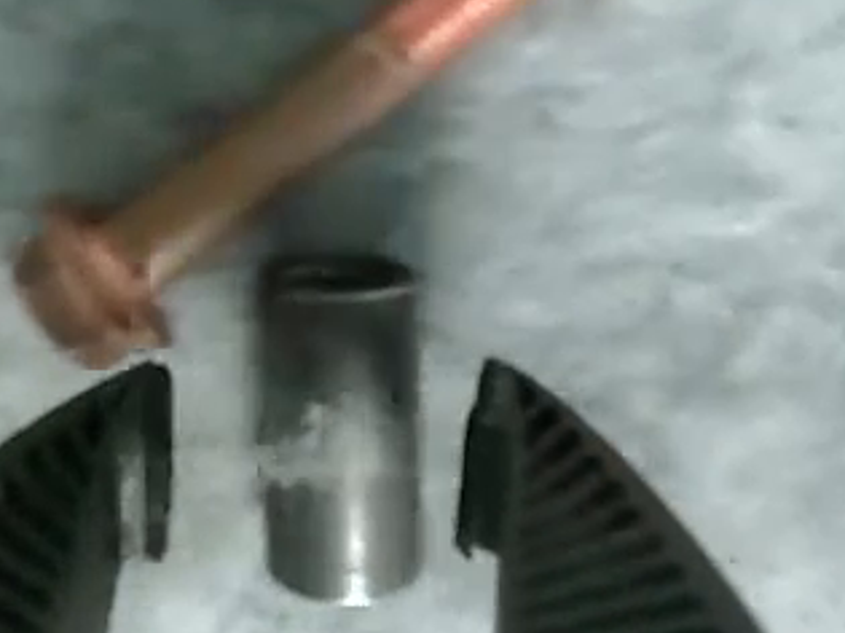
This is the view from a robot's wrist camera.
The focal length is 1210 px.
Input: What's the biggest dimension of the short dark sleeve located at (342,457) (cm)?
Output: 3.7 cm
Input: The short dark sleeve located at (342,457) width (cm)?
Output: 1.7 cm
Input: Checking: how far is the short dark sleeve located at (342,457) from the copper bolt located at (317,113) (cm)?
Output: 3.6 cm
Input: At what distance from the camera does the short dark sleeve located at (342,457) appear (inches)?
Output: 4.9 in
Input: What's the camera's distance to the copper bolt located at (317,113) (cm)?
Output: 12.3 cm
